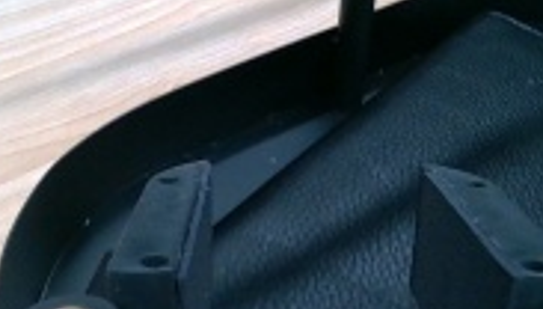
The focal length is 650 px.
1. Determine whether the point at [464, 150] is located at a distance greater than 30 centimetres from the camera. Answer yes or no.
no
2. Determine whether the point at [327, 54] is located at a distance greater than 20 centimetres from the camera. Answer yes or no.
yes
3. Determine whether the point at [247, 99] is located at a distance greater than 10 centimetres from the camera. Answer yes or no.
yes
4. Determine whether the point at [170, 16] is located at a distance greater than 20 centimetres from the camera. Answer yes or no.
yes
